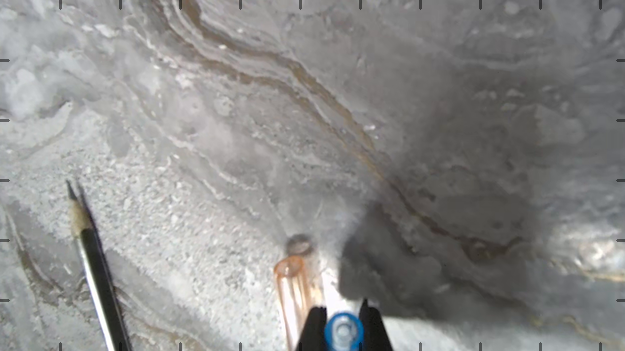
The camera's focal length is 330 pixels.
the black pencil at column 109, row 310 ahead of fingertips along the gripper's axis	3.2 cm
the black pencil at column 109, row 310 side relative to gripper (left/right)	left
